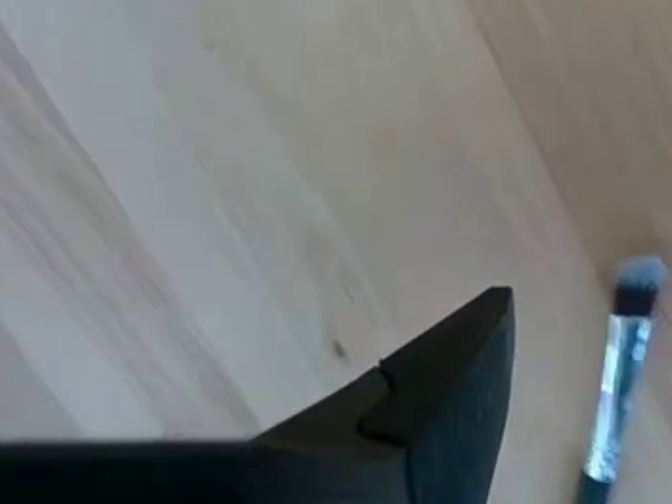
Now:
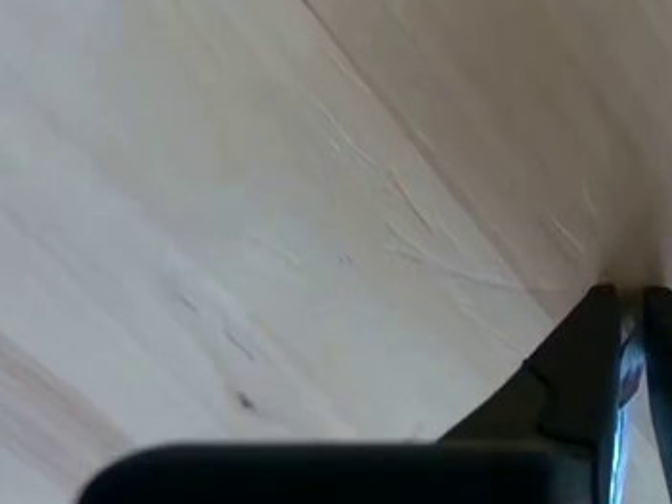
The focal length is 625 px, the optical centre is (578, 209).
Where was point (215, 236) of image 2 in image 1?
[360, 211]
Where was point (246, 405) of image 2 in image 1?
[339, 353]
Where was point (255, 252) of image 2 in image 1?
[386, 227]
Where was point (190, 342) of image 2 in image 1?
[312, 293]
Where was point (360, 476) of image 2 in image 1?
on the gripper
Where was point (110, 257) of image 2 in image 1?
[275, 217]
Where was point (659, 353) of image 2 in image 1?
on the gripper
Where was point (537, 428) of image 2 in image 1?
on the gripper
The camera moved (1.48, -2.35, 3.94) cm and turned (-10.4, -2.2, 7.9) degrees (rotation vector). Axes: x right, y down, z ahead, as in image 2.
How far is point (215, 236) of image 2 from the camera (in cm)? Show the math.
Same point in image 1: (360, 211)
Lens distortion: small
Without the rotation = (360, 211) rotated by (10.4, 2.2, -7.9) degrees = (379, 126)
Parallax in x = 379 - 215 = 164 px
Pixels from centre = 379 - 578 = -199 px
Depth = (focal length · move right - pixels from centre · move ahead) / parallax = (625 · 1.48 - (-199) · 3.94) / 164 = (925 - (-784.06)) / 164 = 1709.06 / 164 = 10.4 cm
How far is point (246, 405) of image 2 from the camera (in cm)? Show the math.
Same point in image 1: (339, 353)
Lens distortion: small
Without the rotation = (339, 353) rotated by (10.4, 2.2, -7.9) degrees = (386, 265)
Parallax in x = 386 - 246 = 140 px
Pixels from centre = 386 - 578 = -192 px
Depth = (focal length · move right - pixels from centre · move ahead) / parallax = (625 · 1.48 - (-192) · 3.94) / 140 = (925 - (-756.48)) / 140 = 1681.48 / 140 = 12.0 cm
